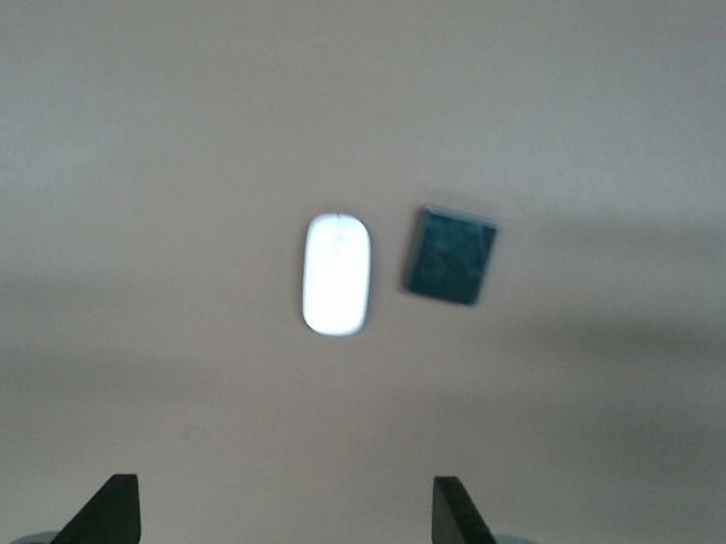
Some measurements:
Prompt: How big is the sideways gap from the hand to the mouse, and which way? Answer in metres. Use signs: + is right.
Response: 0.027

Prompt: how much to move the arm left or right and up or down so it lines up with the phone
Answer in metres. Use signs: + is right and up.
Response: (0.136, 0.091)

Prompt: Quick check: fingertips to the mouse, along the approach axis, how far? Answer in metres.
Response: 0.311

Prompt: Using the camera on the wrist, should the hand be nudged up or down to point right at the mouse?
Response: up

